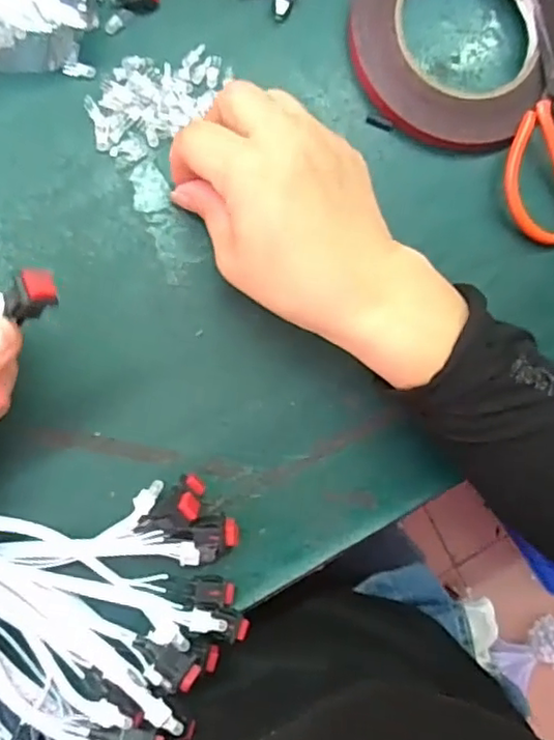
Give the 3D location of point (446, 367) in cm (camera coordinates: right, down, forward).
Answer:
(7.4, -0.1, 28.0)

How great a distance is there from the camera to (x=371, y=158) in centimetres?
35.4

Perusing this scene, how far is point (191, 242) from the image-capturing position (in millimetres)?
332

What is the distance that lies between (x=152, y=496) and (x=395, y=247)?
0.161m

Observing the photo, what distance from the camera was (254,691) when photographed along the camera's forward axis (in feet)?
1.056

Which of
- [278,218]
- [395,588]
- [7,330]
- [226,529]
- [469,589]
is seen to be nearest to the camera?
[7,330]

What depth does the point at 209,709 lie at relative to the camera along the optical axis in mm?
311

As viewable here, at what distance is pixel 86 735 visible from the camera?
0.932 ft

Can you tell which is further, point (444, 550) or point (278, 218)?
point (444, 550)

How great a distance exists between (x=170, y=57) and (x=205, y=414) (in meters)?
0.183

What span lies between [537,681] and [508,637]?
0.087 meters

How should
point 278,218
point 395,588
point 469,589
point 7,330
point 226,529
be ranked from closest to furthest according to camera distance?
point 7,330 < point 278,218 < point 226,529 < point 395,588 < point 469,589

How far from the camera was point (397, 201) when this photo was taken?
35.0 centimetres

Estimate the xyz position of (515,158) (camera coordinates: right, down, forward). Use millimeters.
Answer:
(128, -113, 353)

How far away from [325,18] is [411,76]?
58 mm

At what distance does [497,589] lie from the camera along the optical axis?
3.950ft

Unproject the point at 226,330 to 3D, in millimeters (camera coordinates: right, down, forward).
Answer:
(-26, -20, 328)

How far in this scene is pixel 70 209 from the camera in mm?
323

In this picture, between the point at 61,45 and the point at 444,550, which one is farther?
the point at 444,550

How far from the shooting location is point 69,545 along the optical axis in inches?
11.58

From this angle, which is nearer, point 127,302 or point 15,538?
point 15,538

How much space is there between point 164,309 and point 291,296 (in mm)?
79

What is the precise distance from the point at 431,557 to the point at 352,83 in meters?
1.029
